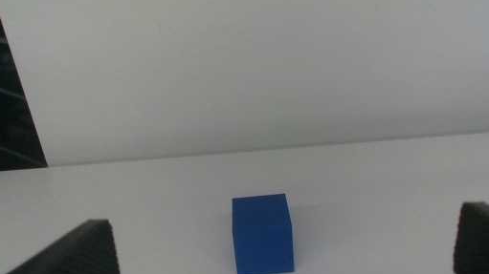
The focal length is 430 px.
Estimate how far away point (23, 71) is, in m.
0.563
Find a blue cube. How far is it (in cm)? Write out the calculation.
Location: (263, 236)
Edge pixels: (232, 238), (291, 232)
Apparent size = sqrt((291 - 232)^2 + (238 - 232)^2) = 59 px
True size: about 4.8 cm
Distance from the camera = focal length * true size / apparent size = 430 * 4.8 / 59 = 35.0 cm
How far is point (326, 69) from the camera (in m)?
0.595
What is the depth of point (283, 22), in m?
0.564
